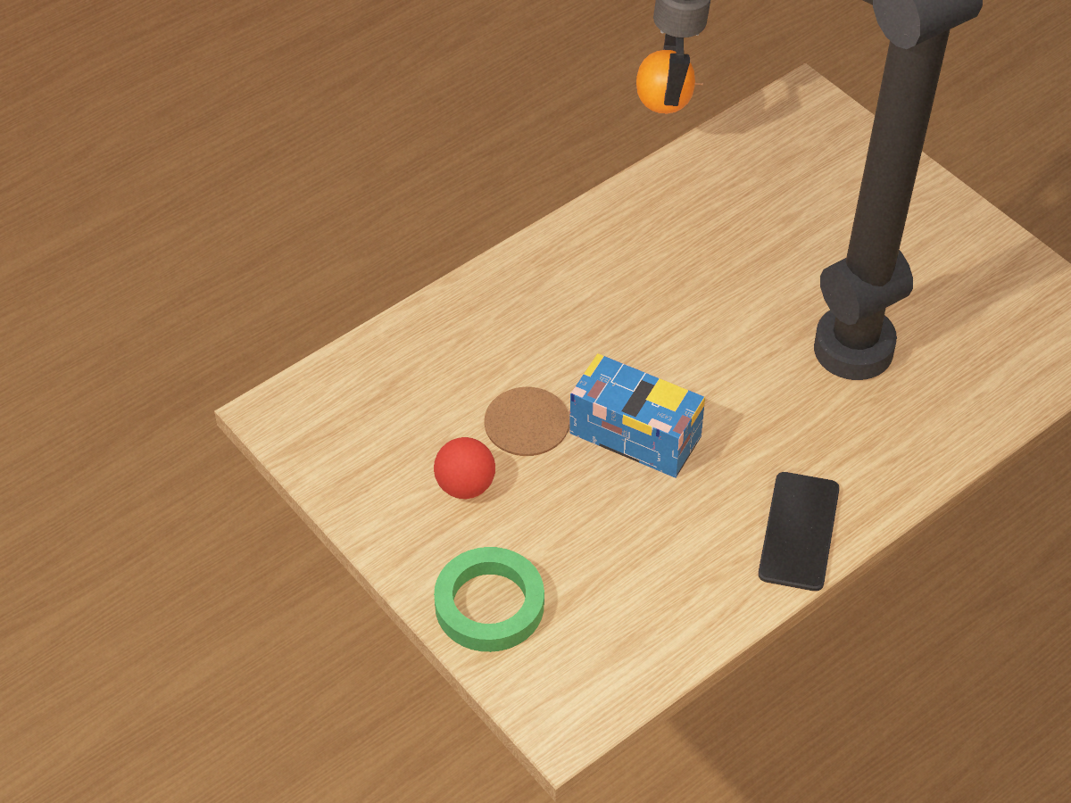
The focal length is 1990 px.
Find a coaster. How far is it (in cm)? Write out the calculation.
Location: (527, 421)
Edge pixels: (485, 421), (568, 421)
Span in pixels = 568 - 485 = 83 px
Actual span ≈ 9.4 cm
Distance = focal length · actual span / span in pixels = 1990 · 9.4 / 83 = 225.4 cm
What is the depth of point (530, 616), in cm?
204.0
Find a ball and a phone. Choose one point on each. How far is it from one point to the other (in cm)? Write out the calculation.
Ball: at (464, 467), depth ≈ 211.3 cm
Phone: at (799, 531), depth ≈ 212.4 cm
Difference in the image plane ≈ 36.4 cm
Depth difference = 212.4 - 211.3 = 1.1 cm
Total distance = √(difference in the image plane² + depth difference²) = √(36.4² + 1.1²) = 36.4 cm
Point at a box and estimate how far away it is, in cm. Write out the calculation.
Location: (636, 415)
Edge pixels: (573, 388), (698, 440)
Span in pixels = √((698 - 573)² + (440 - 388)²) = 135 px
Actual span ≈ 14.8 cm
Distance = focal length · actual span / span in pixels = 1990 · 14.8 / 135 = 218.2 cm
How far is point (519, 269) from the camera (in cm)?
237.1
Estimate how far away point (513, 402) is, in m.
2.24
